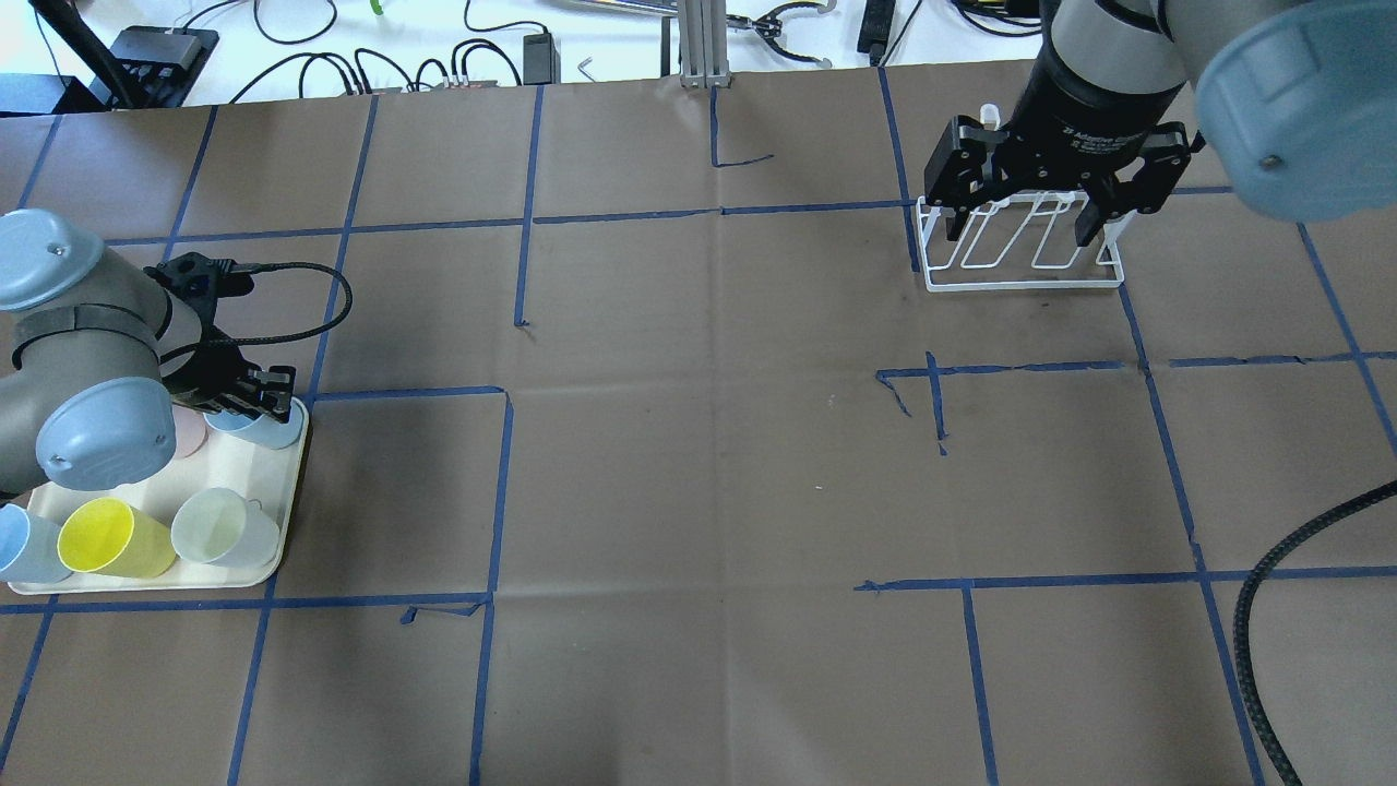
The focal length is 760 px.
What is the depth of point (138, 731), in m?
0.76
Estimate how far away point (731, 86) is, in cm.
105.6
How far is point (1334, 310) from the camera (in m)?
0.88
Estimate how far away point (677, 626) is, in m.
0.77
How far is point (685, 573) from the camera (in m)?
0.80
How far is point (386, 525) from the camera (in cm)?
83.3
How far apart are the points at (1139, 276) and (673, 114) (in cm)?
62.9
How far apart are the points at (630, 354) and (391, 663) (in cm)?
41.5
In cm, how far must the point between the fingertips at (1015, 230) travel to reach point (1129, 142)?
14.1
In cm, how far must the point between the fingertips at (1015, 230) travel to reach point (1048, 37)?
17.6
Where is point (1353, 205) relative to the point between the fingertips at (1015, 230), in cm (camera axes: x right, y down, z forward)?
0.3, 5.2, -28.6
